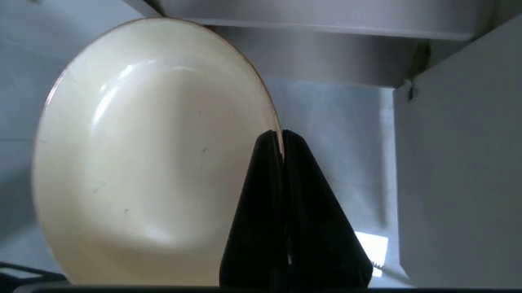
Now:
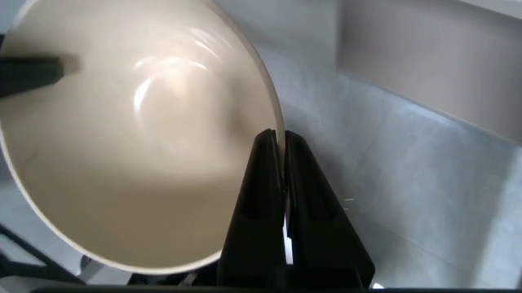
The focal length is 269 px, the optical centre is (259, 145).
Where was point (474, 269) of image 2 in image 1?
[382, 184]
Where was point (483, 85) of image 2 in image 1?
[327, 49]
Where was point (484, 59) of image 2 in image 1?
[322, 31]
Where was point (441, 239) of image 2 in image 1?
[355, 170]
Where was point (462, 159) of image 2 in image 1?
[349, 105]
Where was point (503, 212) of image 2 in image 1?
[388, 134]
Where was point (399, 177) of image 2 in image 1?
[311, 134]
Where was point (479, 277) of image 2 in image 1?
[387, 189]
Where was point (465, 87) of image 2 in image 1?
[317, 54]
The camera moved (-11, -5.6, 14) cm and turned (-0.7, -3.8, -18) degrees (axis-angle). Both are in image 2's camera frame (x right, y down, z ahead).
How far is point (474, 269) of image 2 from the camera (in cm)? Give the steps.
In image 1: (382, 184)
Lens distortion: small
Corrected for the turn = (382, 184) rotated by (0.7, 3.8, 18) degrees = (385, 222)
Parallax in x = 385 - 474 = -89 px
Pixels from centre = 385 - 259 = 126 px
Depth = (focal length * move right - pixels from centre * move ahead) / parallax = (269 * (-11) - 126 * 14) / (-89) = (-2959 - 1764) / (-89) = -4723 / (-89) = 53.1 cm
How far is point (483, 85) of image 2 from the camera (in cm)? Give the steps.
In image 1: (327, 49)
Lens distortion: small
Corrected for the turn = (327, 49) rotated by (0.7, 3.8, 18) degrees = (374, 72)
Parallax in x = 374 - 483 = -109 px
Pixels from centre = 374 - 259 = 115 px
Depth = (focal length * move right - pixels from centre * move ahead) / parallax = (269 * (-11) - 115 * 14) / (-109) = (-2959 - 1610) / (-109) = -4569 / (-109) = 41.9 cm
